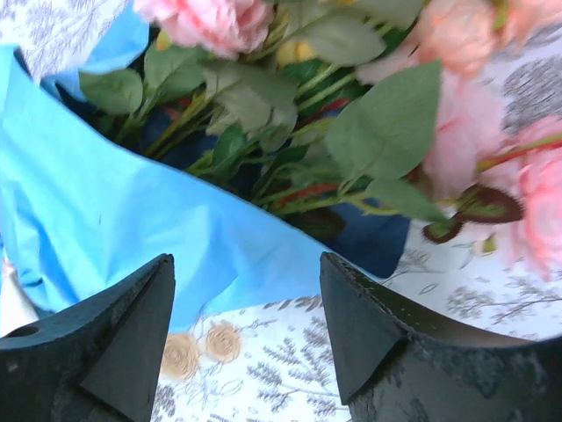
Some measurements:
Estimate how far from the lens the point at (x=542, y=221) is.
A) 13.5 centimeters
B) 20.9 centimeters

B)

Camera-to-point at (x=461, y=108) range?
A) 3.5 centimeters
B) 6.4 centimeters
C) 11.8 centimeters
D) 21.8 centimeters

D)

Now find how far the point at (x=532, y=105) is from the point at (x=400, y=256).
A) 10.5 centimeters
B) 6.5 centimeters

A)

